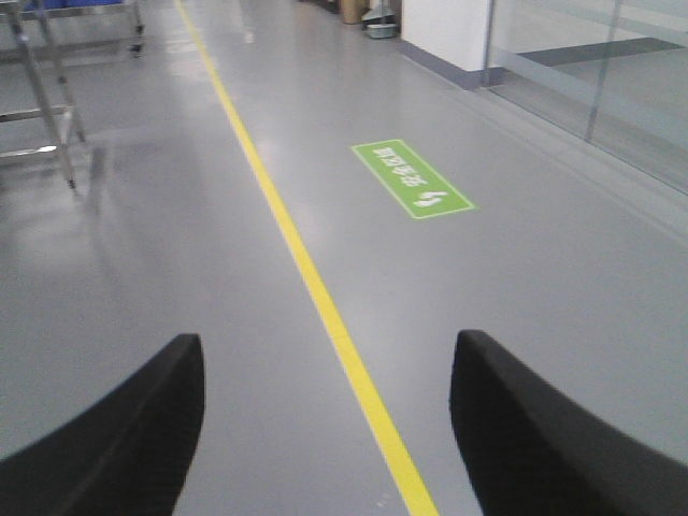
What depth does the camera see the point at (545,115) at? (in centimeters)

291.7 cm.

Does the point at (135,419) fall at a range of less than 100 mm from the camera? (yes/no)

Yes.

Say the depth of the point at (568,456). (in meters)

0.064 m.

